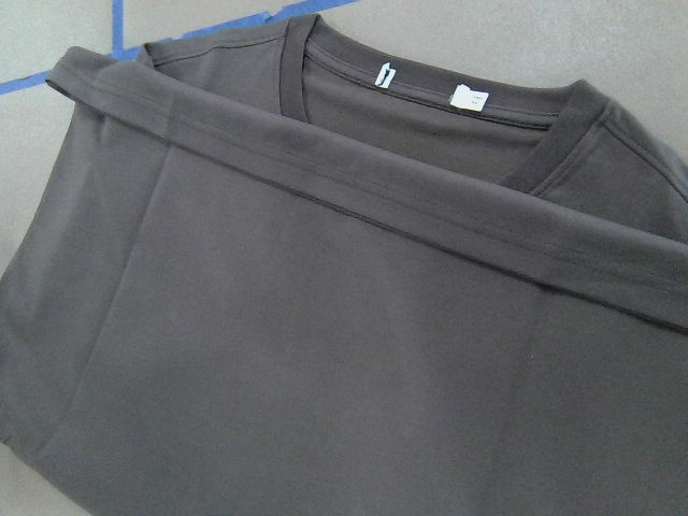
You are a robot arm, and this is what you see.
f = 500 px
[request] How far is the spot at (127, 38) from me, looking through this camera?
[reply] About 37 cm
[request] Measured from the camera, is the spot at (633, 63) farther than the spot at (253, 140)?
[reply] No
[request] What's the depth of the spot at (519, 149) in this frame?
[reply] About 28 cm
